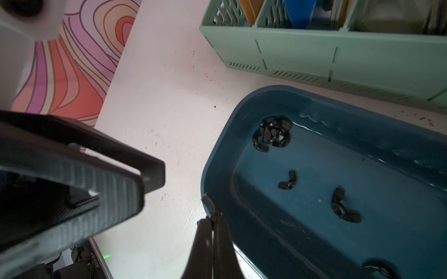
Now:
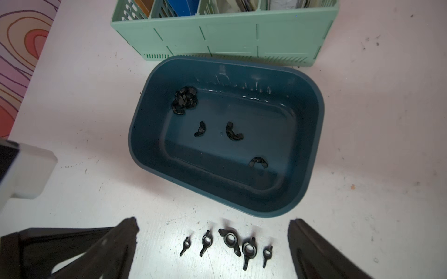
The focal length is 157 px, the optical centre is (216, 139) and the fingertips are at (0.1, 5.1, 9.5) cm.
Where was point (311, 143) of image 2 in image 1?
out of view
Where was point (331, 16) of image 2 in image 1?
out of view
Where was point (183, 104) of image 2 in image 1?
[270, 140]
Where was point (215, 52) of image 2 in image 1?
[339, 79]
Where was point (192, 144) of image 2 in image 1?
[273, 195]
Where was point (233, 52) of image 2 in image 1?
[374, 85]
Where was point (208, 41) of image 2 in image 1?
[337, 65]
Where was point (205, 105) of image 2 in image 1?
[301, 149]
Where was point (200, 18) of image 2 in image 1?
[345, 37]
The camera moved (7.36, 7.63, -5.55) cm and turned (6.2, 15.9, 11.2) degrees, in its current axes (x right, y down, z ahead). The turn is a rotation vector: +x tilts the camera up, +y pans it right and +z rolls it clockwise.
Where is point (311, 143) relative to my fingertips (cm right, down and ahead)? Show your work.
Match in image 1: out of view, so can't triangulate
Depth ≈ 17.1 cm
Right of the camera = (x − centre x) × depth ÷ focal length = (311 − 216) × 17.1 ÷ 157 = 10.3 cm
Down from the camera = (y − centre y) × depth ÷ focal length = (143 − 139) × 17.1 ÷ 157 = 0.4 cm
From the fingertips = (right, down, depth) − fingertips = (10.3, 0.4, 17.1) − (0.1, 5.1, 9.5) = (10.2, -4.7, 7.6) cm
If I closed now, would that point be between the fingertips? no
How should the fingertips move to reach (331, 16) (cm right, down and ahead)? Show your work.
Match in image 1: out of view, so can't triangulate
Depth ≈ 17.0 cm
Right of the camera ≈ 12.6 cm
Down from the camera ≈ -12.5 cm
From the fingertips = (right, down, depth) − fingertips = (12.6, -12.5, 17.0) − (0.1, 5.1, 9.5) = (12.5, -17.6, 7.5) cm
If I closed now, would that point be between the fingertips? no
